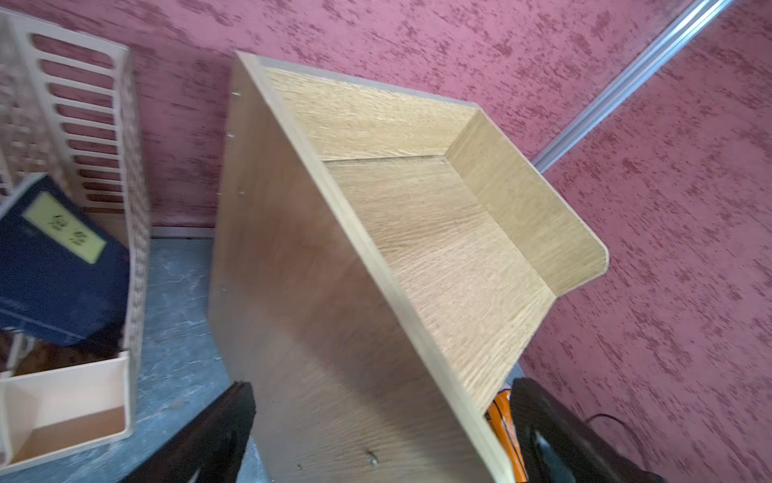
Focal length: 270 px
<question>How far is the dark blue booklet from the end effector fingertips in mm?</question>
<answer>407</answer>
